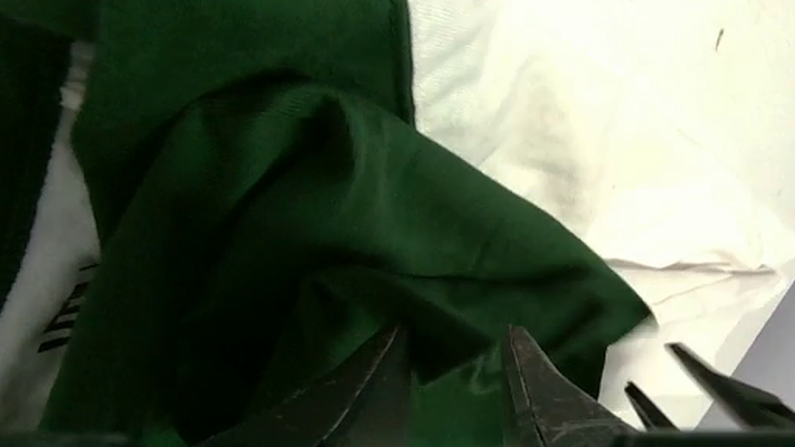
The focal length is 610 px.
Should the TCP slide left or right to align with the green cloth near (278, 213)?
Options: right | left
left
